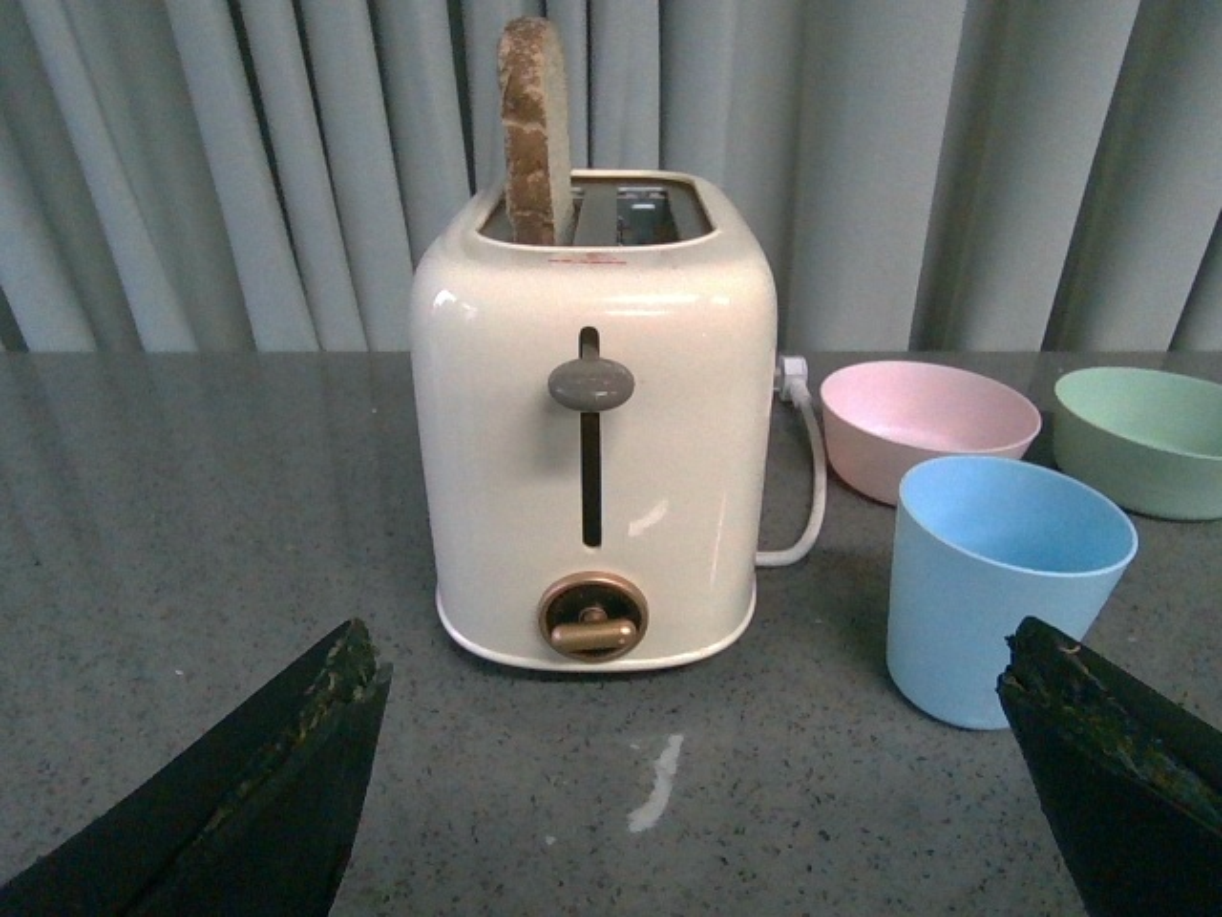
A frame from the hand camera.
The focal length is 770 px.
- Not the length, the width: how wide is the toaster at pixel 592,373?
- 11.8 cm
